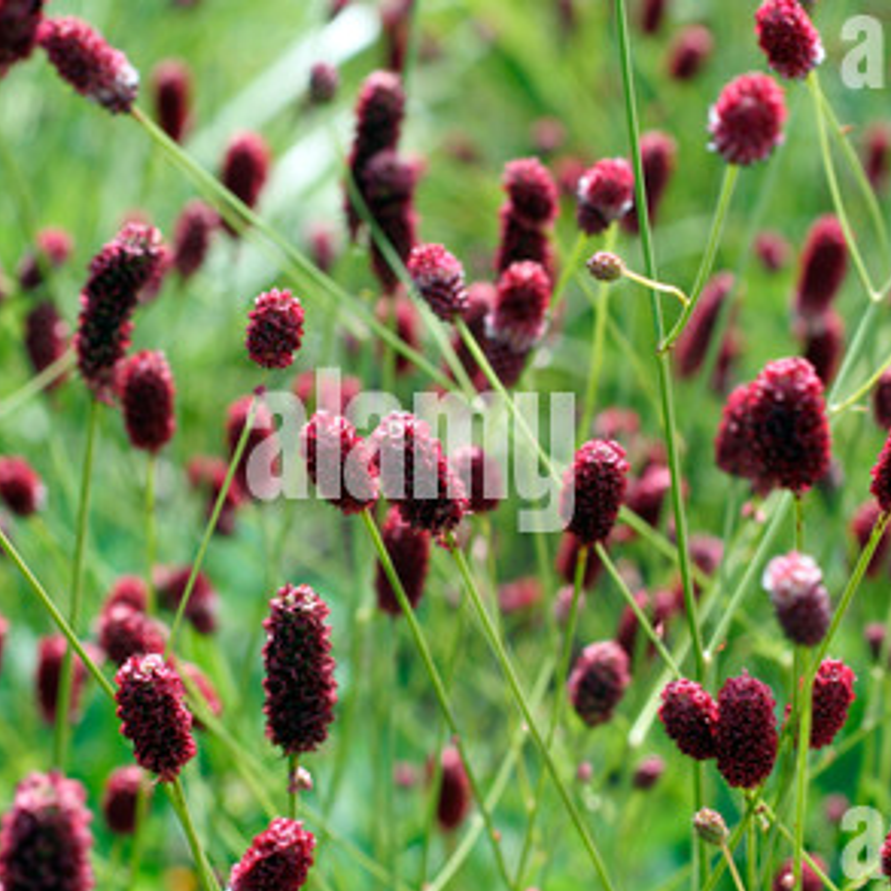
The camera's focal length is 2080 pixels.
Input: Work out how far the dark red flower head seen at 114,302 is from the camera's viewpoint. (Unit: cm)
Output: 34.3
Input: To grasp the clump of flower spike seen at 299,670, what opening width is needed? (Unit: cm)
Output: 1.0
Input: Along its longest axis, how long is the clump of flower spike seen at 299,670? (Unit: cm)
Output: 2.5
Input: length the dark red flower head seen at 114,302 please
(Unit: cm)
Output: 2.8
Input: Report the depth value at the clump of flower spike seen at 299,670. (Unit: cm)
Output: 30.6
